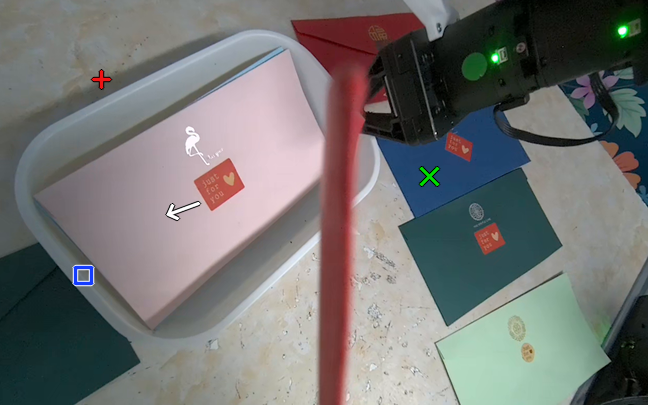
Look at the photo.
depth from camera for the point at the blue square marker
Around 226 mm

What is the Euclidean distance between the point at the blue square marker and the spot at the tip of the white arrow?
Around 67 mm

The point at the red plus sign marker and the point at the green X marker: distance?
Around 341 mm

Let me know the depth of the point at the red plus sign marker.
Around 326 mm

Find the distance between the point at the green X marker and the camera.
Around 415 mm

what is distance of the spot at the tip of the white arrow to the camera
Around 268 mm

